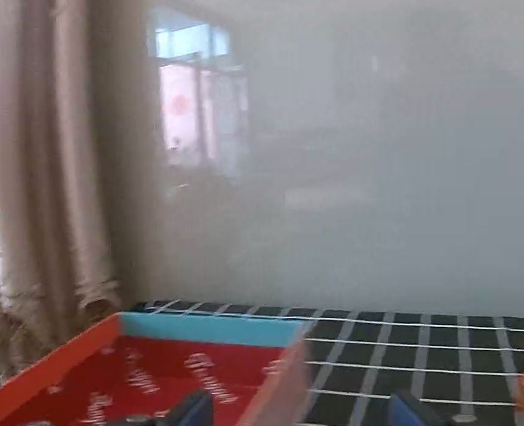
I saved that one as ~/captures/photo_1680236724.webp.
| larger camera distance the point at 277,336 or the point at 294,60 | the point at 294,60 |
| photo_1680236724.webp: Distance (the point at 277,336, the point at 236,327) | 3.3 cm |
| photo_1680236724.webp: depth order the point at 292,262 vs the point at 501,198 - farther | the point at 292,262 |
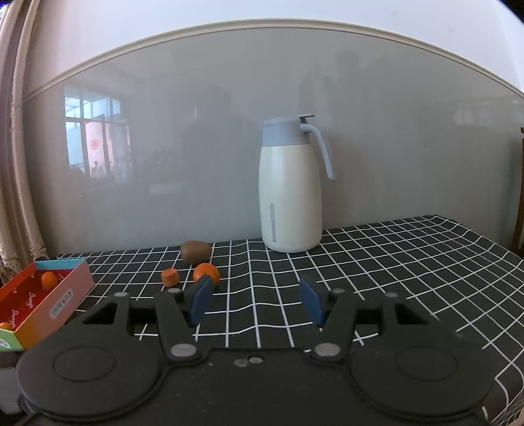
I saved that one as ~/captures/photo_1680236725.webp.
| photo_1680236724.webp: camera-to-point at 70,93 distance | 56.7 cm |
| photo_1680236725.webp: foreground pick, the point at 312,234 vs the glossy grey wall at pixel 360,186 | the point at 312,234 |
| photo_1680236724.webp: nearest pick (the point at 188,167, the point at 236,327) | the point at 236,327 |
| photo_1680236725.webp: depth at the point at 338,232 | 56.0 cm |
